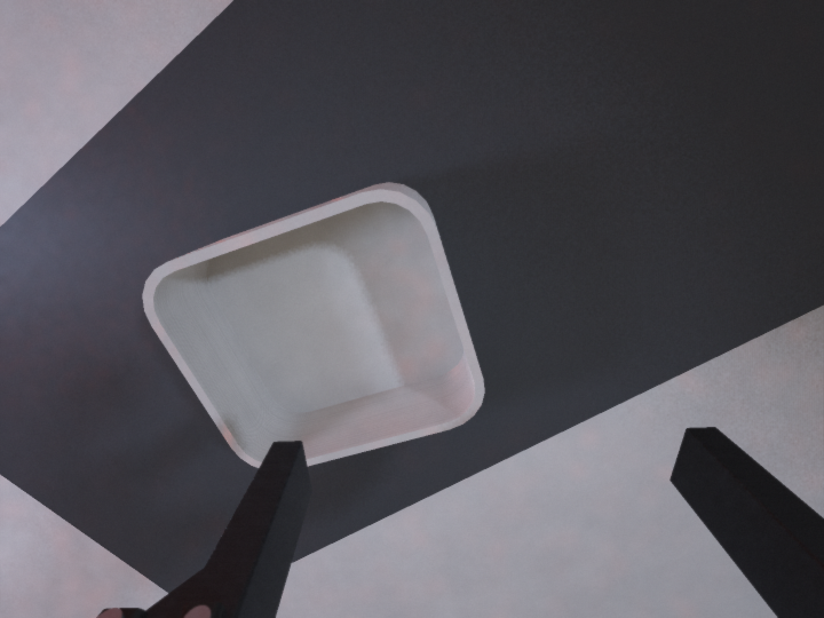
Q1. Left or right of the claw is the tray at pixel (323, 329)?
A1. left

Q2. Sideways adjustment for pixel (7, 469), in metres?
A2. left 0.291 m

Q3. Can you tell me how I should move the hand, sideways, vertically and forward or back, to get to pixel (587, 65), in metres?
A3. right 0.052 m / up 0.115 m / forward 0.104 m

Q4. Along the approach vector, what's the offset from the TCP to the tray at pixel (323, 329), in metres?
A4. ~0.100 m

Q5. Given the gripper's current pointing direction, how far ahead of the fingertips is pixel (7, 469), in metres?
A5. ~0.104 m

